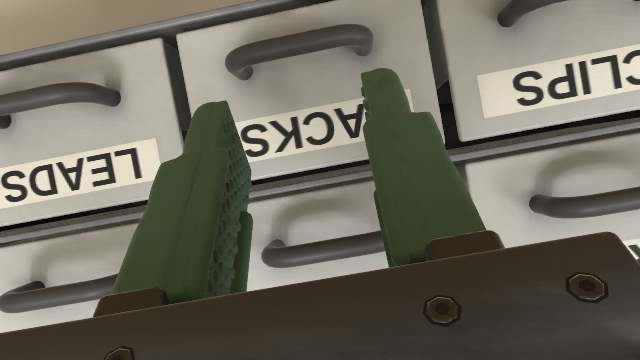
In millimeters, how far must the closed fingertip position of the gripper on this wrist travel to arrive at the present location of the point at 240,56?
46

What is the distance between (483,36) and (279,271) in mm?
131

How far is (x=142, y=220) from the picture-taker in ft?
0.344

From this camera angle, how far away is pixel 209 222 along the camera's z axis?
10.2cm

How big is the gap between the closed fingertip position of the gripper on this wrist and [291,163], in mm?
57

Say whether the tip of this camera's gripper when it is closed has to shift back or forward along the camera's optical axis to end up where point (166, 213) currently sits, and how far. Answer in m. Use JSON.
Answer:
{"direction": "back", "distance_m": 0.048}

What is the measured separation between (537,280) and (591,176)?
162mm

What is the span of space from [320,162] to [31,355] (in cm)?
14.8

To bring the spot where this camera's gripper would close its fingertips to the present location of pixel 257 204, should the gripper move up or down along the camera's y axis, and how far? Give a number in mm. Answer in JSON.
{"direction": "down", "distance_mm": 28}

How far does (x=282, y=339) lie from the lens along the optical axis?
6.2 cm

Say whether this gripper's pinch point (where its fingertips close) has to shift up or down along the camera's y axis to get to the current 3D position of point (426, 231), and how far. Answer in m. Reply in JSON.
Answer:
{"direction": "down", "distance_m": 0.026}

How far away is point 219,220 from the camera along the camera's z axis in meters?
0.116

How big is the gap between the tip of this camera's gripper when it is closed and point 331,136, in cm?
5.4

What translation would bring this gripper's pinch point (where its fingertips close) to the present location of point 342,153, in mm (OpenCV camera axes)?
(15, 6, 54)

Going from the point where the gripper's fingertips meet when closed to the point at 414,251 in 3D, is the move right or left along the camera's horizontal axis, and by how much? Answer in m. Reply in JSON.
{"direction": "right", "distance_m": 0.022}

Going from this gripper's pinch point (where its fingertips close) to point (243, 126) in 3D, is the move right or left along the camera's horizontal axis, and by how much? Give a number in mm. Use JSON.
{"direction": "left", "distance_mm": 28}

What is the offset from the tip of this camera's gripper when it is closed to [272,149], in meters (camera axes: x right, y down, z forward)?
(-0.015, 0.004, 0.056)

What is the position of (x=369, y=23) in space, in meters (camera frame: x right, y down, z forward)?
(0.021, -0.066, 0.203)

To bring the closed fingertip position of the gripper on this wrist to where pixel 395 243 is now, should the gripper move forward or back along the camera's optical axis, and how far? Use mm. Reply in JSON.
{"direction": "back", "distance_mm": 66}

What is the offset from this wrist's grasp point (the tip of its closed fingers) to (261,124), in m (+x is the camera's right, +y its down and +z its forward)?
(-0.020, -0.007, 0.055)
